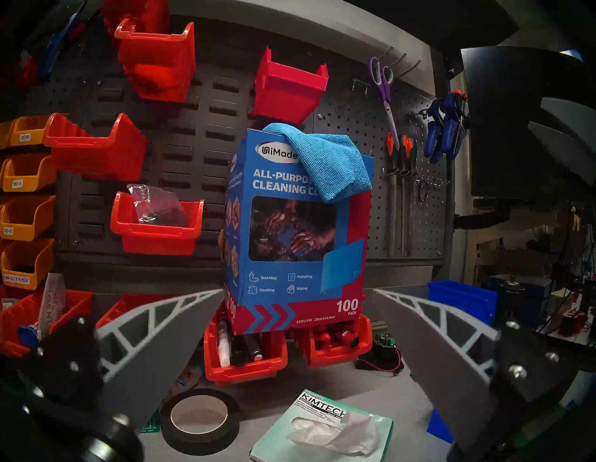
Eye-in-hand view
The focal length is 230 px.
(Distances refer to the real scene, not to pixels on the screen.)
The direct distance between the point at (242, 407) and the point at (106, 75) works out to 0.640 meters.
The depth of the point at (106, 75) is 0.333 meters.
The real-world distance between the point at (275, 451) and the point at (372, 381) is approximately 0.292 meters.
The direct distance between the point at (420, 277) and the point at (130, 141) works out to 0.755 meters.
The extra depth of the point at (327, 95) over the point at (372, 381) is 0.088 meters.
